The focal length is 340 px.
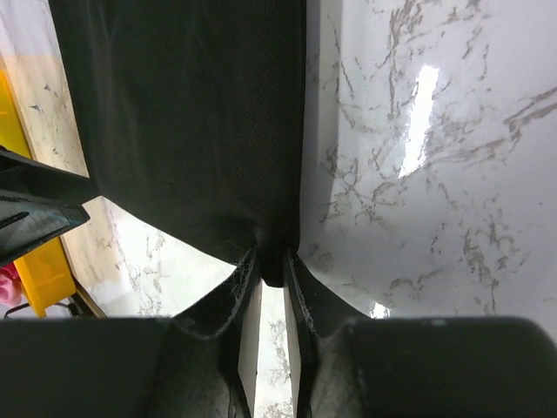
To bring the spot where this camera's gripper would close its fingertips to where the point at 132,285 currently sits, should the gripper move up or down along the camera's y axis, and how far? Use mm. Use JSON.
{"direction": "down", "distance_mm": 54}

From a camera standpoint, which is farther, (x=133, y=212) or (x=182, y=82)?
(x=133, y=212)

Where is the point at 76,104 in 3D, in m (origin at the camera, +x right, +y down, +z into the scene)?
(-0.142, -0.075, 0.237)

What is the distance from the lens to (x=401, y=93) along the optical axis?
0.313 feet

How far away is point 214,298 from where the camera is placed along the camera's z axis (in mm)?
91

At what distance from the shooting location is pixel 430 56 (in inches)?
3.43

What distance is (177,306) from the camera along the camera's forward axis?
0.270m

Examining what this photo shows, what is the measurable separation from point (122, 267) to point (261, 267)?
246mm

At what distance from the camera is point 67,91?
0.281 m

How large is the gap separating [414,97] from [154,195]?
0.495 feet

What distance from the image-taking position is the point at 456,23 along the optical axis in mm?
81

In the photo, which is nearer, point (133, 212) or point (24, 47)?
point (133, 212)

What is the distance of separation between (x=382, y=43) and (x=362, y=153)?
0.107ft

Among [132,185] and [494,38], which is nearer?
[494,38]

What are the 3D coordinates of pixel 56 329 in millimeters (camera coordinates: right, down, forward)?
(-22, 12, 34)

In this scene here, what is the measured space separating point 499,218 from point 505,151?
0.058 feet

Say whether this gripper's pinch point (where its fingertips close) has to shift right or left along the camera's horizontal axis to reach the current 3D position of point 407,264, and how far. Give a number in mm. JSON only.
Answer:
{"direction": "right", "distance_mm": 45}

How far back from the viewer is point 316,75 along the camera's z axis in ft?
0.369

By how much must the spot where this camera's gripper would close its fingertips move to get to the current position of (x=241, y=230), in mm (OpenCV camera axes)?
(-15, -11, 11)

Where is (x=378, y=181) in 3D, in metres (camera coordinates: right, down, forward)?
(0.033, -0.009, 0.110)

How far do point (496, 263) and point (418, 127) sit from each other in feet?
0.142

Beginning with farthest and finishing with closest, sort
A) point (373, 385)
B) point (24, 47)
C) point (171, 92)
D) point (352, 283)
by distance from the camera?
point (24, 47) → point (171, 92) → point (352, 283) → point (373, 385)

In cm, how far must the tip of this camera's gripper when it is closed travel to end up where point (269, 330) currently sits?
5.9

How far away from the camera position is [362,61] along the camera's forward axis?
0.100 meters

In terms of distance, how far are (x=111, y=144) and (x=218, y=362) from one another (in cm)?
20.1

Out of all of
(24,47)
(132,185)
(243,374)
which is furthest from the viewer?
(24,47)

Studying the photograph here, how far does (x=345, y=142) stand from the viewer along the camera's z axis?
0.113m
